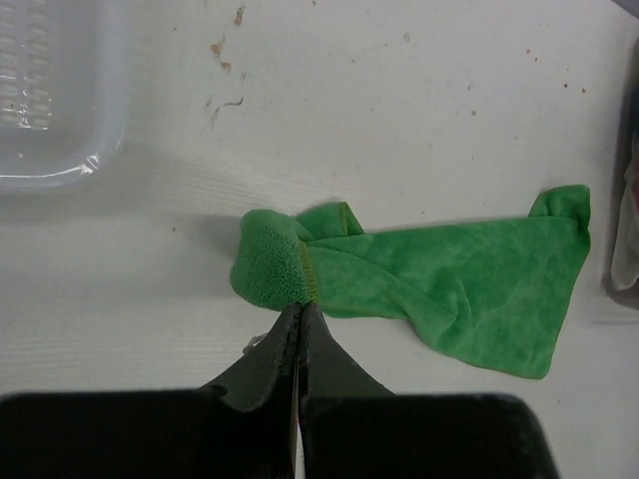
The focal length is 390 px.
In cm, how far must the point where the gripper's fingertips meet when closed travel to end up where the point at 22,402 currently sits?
11.7

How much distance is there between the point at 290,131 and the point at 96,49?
0.481 feet

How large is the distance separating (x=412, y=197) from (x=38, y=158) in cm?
30.5

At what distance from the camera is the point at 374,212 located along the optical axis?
1.206ft

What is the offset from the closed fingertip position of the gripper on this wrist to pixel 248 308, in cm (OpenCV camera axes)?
(-5.6, 3.0, 17.2)

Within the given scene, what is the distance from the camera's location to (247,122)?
310 millimetres

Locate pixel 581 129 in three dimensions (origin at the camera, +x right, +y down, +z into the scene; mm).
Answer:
(328, -146, 494)

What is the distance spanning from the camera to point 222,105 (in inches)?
11.83

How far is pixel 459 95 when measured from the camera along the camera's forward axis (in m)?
0.403

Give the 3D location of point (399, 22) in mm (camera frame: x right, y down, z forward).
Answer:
(70, -208, 365)

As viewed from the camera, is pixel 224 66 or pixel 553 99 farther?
pixel 553 99

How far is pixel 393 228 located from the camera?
0.378m

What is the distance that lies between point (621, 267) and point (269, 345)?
23.50 inches

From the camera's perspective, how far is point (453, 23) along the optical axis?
393mm

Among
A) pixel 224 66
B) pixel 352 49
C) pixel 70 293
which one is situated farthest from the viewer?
pixel 352 49

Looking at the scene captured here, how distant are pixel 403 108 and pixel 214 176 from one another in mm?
194

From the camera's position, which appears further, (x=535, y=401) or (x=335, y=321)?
(x=535, y=401)

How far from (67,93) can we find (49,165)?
0.161 ft

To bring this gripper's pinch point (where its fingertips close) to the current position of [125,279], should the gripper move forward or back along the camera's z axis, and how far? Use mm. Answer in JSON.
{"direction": "forward", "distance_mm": 131}

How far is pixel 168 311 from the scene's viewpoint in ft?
0.964

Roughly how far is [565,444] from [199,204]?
1.883 ft

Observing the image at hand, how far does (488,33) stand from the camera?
414mm

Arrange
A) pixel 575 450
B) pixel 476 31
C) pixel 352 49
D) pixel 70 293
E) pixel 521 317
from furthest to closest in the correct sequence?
pixel 575 450, pixel 521 317, pixel 476 31, pixel 352 49, pixel 70 293

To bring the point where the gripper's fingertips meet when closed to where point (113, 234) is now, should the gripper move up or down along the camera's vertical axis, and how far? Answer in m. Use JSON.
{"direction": "up", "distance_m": 0.031}

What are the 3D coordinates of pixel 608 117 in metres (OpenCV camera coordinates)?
(0.380, -0.169, 0.517)

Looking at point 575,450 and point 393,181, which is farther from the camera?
point 575,450

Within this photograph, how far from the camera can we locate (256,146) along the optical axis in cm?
31.4
